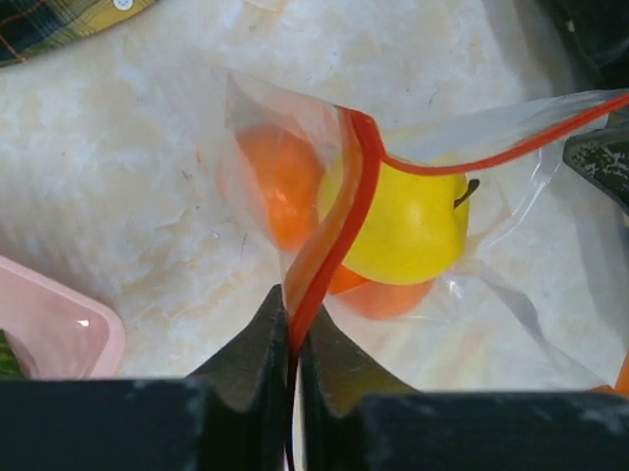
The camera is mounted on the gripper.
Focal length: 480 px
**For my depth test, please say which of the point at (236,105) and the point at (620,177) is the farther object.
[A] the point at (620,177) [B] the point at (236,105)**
B

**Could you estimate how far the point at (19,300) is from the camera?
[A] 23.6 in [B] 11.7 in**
B

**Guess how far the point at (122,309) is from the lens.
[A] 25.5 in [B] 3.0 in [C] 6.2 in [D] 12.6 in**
D

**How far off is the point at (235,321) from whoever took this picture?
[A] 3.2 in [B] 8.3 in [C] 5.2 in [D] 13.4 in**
D

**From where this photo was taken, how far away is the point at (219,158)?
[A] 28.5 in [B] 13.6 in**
B

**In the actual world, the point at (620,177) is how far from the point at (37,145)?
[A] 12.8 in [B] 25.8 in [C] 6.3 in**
A

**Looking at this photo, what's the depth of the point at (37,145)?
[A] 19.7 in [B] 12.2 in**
B

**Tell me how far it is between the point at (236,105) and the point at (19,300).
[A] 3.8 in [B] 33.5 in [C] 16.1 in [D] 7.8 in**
D

